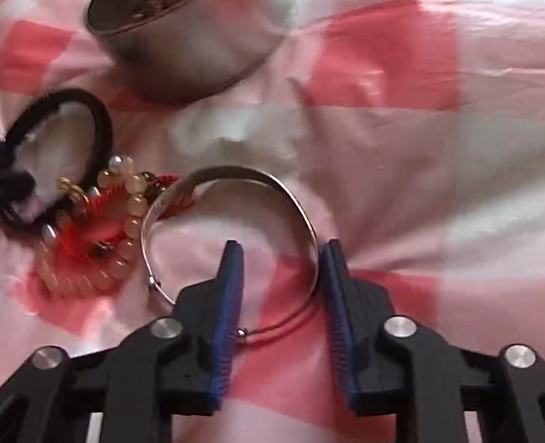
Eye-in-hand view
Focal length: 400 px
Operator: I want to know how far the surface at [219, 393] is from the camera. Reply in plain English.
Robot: Roughly 7.5 centimetres.
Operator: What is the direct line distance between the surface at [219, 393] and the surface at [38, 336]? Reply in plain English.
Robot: It's about 10.6 centimetres.
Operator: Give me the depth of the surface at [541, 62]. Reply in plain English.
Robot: About 11.0 centimetres from the camera.
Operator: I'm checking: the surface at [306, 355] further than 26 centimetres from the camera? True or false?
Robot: False.
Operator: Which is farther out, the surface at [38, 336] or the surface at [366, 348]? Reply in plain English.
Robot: The surface at [38, 336] is further.
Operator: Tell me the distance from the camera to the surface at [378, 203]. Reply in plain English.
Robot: Maybe 12.2 centimetres.
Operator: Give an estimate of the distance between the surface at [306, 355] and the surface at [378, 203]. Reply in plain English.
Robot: roughly 5.2 centimetres
